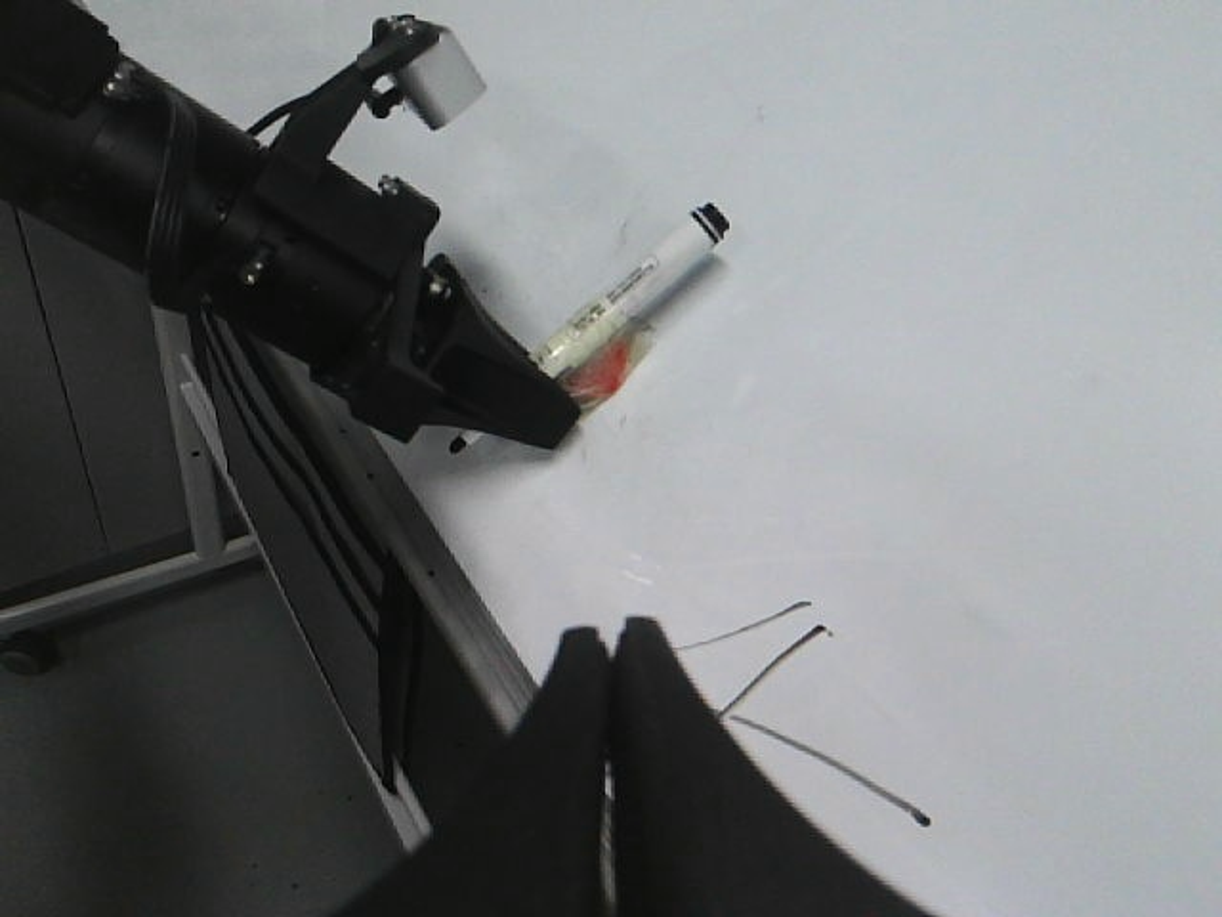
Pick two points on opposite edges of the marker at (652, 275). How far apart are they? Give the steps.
True span ≈ 9.4 cm
Edges: (542, 371), (723, 215)
Span in the image = √((723 - 542)² + (371 - 215)²) = 239 px
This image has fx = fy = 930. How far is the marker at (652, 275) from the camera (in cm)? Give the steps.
Distance from the camera = focal length × true span / span in the image = 930 × 9.4 / 239 = 36.6 cm
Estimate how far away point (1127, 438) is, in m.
0.278
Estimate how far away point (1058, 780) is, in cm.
25.9
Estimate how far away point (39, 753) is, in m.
1.229
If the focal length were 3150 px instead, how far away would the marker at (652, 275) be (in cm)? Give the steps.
Distance from the camera = focal length × true span / span in the image = 3150 × 9.4 / 239 = 123.9 cm
